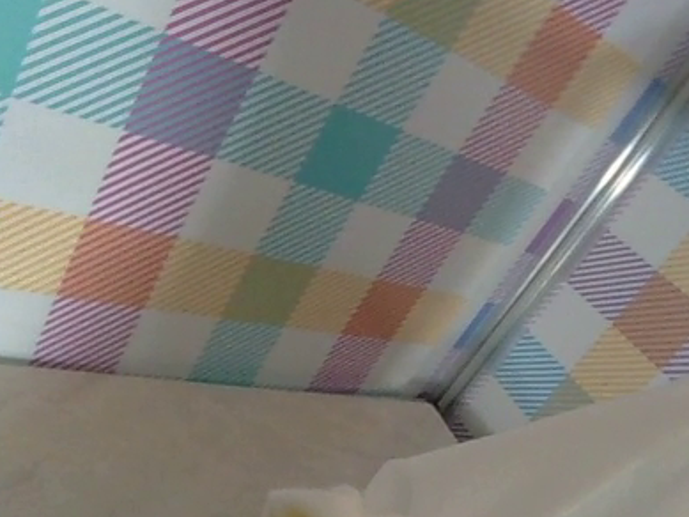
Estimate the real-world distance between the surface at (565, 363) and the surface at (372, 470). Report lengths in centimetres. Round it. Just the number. 31
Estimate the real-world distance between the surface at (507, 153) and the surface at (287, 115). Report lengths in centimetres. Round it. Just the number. 29
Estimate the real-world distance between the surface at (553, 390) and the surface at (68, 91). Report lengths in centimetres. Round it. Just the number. 70
